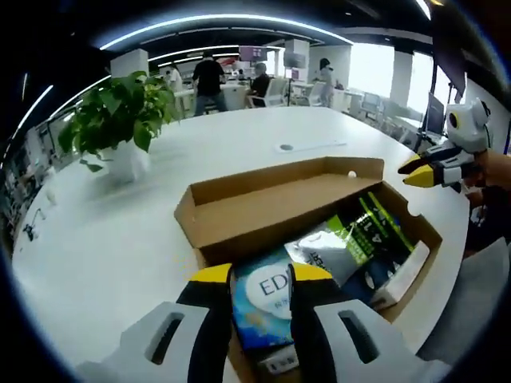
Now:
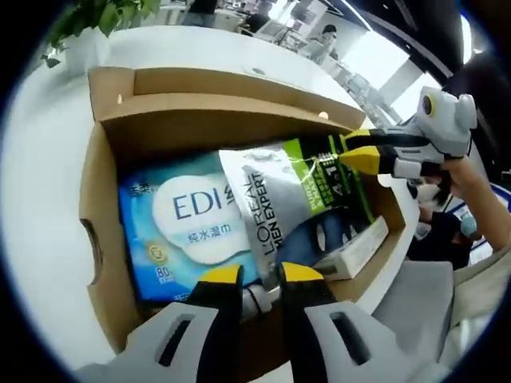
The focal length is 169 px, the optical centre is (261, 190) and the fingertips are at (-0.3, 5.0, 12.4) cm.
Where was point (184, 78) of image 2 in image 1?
[232, 183]
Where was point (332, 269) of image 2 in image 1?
[381, 300]
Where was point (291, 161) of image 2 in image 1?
[335, 233]
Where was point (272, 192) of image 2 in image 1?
[326, 261]
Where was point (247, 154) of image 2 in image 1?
[304, 240]
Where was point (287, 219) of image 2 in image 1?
[341, 276]
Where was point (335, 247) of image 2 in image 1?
[382, 283]
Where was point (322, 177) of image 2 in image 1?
[361, 235]
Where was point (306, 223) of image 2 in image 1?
[355, 274]
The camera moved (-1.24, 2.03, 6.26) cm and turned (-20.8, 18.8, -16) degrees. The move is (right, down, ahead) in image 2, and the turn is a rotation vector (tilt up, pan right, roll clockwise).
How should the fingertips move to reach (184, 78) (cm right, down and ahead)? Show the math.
In image 1: (232, 183)
Lens distortion: too large to triangulate
Depth by eye ≈ 18.2 cm
Right of the camera ≈ -11.0 cm
Down from the camera ≈ -15.8 cm
From the fingertips = (right, down, depth) - fingertips = (-11.0, -15.8, 18.2) - (-0.3, 5.0, 12.4) = (-10.7, -20.8, 5.8) cm
If I closed now, would that point be between the fingertips? no
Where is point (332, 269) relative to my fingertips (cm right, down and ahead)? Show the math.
In image 1: (381, 300)
Lens distortion: too large to triangulate
Depth by eye ≈ 13.2 cm
Right of the camera ≈ 6.4 cm
Down from the camera ≈ 7.2 cm
From the fingertips = (right, down, depth) - fingertips = (6.4, 7.2, 13.2) - (-0.3, 5.0, 12.4) = (6.7, 2.2, 0.8) cm
If I closed now, would that point be between the fingertips? no
